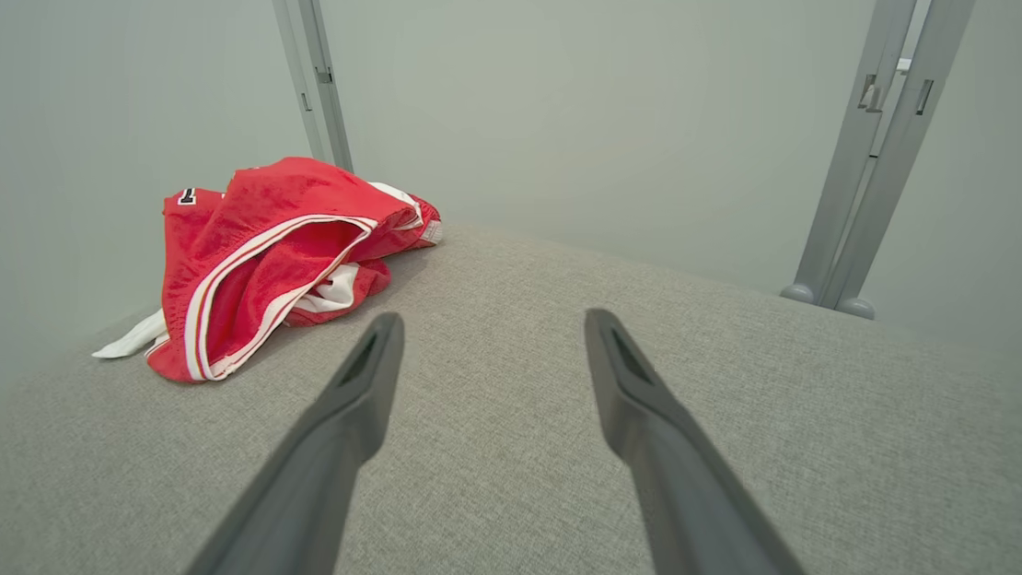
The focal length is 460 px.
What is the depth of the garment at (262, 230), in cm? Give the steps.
Physical size: about 13.9 cm
Edge pixels: (234, 176), (312, 323)
Size in the image = sqrt((312 - 234)^2 + (323 - 176)^2) = 166 px
Distance = focal length * physical size / size in the image = 460 * 13.9 / 166 = 38.5 cm
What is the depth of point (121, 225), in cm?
76.6
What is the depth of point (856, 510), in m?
0.195
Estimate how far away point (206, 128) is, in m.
0.832
